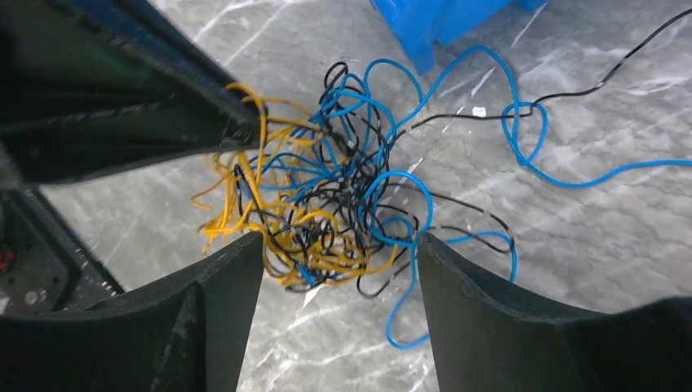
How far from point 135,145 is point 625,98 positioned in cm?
20.9

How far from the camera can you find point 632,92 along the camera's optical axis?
0.162 metres

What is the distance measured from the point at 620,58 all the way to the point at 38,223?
16.47 inches

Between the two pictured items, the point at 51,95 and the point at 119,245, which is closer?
the point at 51,95

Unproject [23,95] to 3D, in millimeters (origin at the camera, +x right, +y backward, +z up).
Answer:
(-94, -100, 28)

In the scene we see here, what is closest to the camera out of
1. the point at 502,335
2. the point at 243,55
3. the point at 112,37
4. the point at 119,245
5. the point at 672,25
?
the point at 502,335

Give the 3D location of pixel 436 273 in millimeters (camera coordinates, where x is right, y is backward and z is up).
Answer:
(27, -113, -25)

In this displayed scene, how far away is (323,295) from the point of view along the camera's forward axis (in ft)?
0.712

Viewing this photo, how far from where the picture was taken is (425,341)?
19.8 centimetres

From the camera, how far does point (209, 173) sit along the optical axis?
0.793 feet

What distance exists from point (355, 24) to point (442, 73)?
6.0 centimetres

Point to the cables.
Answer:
(326,196)

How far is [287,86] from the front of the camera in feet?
0.722

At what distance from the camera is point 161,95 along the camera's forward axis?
4.51 inches

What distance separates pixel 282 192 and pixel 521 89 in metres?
0.142

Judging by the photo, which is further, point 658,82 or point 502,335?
point 658,82

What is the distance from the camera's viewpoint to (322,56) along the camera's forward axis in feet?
0.694

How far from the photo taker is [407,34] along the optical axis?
0.133 m
